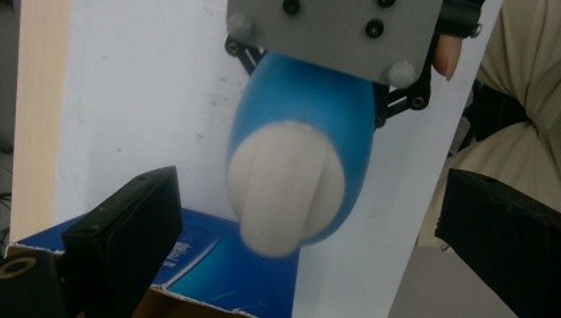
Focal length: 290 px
Operator: Tell me how far into the scene point x=27, y=203 sits, measured from the camera.
a: 650 mm
b: 437 mm
Robot: b
Operator: From where this photo was taken, how far away is point x=183, y=151?
a: 773 mm
b: 185 mm
c: 378 mm
d: 1580 mm
Robot: c
Operator: For this image, determine the depth of point x=43, y=85.
a: 398 mm
b: 189 mm
Robot: a
